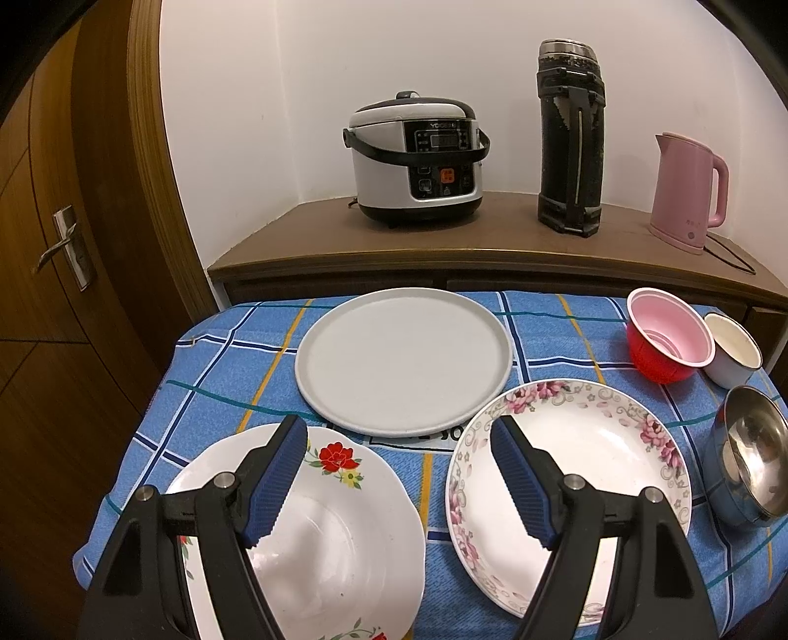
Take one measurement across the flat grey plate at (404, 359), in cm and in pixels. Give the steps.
Physical size ≈ 19.9 cm
Opposite edges: (295, 370), (514, 355)
Size in pixels = sqrt((514 - 295)^2 + (370 - 355)^2) = 220 px
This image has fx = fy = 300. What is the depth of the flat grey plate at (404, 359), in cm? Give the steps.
Distance = focal length * physical size / size in pixels = 300 * 19.9 / 220 = 27.1 cm
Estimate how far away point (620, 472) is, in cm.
15.7
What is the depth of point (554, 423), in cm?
19.8
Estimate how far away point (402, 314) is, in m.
0.336
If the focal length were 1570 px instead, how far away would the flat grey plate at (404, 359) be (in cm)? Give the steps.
Distance = focal length * physical size / size in pixels = 1570 * 19.9 / 220 = 142.0 cm
